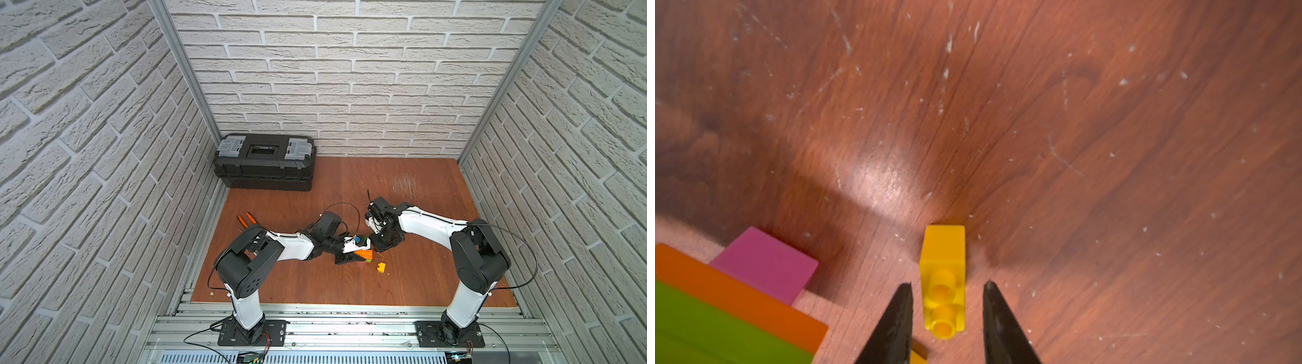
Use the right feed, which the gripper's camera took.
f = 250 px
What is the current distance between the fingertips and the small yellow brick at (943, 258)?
about 2.2 centimetres
